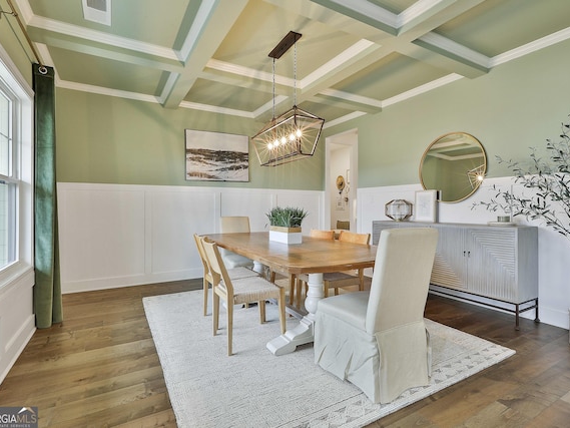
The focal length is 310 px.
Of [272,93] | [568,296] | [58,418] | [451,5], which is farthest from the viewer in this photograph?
[272,93]

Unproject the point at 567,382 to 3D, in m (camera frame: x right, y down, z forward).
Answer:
(1.75, 1.04, 1.89)

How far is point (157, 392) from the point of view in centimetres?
187

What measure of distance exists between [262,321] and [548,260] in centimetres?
274

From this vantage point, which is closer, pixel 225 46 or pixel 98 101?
pixel 225 46

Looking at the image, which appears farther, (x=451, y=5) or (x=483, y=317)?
(x=483, y=317)

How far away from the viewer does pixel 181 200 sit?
15.5 feet

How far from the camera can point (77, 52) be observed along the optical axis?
3.19 meters

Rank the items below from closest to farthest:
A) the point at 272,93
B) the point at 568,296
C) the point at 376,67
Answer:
the point at 568,296 < the point at 376,67 < the point at 272,93

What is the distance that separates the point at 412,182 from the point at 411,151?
1.38 ft

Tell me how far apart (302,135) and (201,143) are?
249 cm

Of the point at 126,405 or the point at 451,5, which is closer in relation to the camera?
the point at 126,405

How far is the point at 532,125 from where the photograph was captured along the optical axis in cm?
296

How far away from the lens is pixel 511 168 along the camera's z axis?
3.12 m

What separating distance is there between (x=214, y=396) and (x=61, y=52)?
11.6ft

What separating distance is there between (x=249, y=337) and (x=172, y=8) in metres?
2.69

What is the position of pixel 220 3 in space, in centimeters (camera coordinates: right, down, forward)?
(-43, -143, 215)

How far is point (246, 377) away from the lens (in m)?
2.00

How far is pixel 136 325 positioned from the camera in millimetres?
2922

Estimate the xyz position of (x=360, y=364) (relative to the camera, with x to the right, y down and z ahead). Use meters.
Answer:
(0.43, 0.86, 1.78)

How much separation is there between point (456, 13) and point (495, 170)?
173 cm

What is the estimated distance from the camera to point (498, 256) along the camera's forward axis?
2.86 m

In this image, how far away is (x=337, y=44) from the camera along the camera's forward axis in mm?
3001
